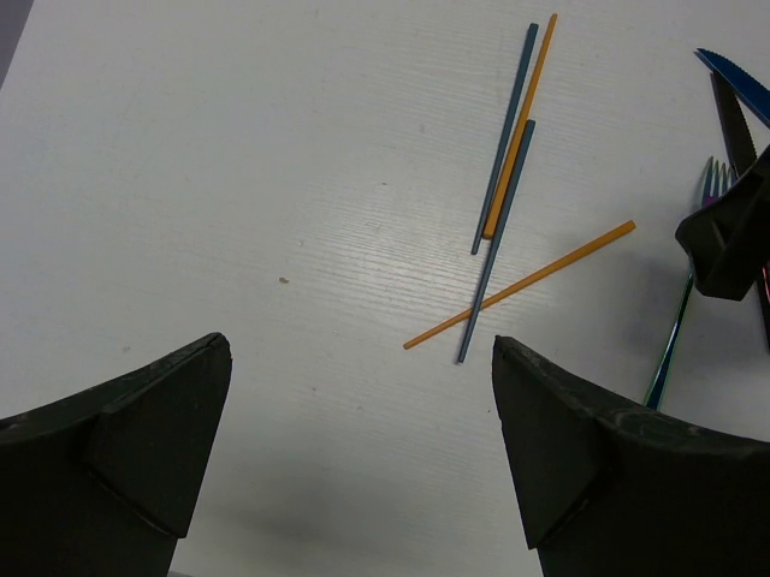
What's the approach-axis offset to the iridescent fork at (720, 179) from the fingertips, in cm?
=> 20.1 cm
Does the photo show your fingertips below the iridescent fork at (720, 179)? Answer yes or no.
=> Yes
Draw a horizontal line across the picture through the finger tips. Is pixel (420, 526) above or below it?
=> Below
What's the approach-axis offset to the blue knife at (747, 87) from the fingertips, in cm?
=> 26.6 cm
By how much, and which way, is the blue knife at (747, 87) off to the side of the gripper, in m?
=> 0.285 m to the right
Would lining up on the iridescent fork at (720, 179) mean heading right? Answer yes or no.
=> Yes
